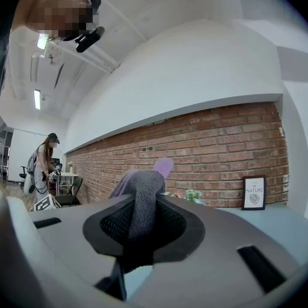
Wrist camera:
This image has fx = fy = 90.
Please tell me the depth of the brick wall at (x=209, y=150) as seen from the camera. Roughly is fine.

Roughly 58 cm from the viewpoint.

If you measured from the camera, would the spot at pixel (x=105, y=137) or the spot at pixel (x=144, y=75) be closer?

the spot at pixel (x=144, y=75)

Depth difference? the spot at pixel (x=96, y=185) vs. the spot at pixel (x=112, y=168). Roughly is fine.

20 cm farther.

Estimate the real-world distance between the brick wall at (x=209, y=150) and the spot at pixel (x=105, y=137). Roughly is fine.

approx 127 cm

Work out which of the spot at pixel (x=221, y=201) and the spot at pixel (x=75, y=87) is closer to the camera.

Going with the spot at pixel (x=221, y=201).

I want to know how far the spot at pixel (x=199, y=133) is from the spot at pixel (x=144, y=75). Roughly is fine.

The distance is about 84 cm.

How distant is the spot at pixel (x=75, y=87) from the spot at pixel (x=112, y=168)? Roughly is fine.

Roughly 274 cm in a straight line.

